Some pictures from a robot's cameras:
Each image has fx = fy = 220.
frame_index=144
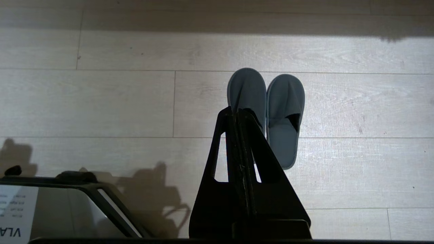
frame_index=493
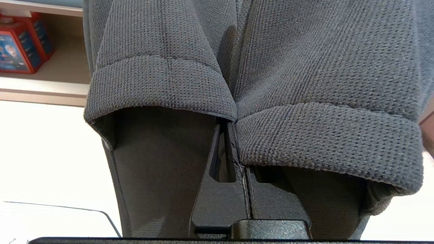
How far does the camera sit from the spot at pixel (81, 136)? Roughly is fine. ~869mm
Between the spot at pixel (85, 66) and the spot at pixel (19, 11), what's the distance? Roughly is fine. ~301mm
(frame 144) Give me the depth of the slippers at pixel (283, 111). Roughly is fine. ~597mm
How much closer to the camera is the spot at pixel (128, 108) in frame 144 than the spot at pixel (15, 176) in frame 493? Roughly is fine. 114mm
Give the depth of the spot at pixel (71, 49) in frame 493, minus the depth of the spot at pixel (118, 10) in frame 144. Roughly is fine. 467mm
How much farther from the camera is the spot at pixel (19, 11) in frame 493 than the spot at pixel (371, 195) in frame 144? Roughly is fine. 289mm
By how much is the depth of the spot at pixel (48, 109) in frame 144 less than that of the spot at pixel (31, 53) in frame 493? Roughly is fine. 348mm
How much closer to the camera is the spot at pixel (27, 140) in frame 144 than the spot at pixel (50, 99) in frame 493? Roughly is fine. 353mm
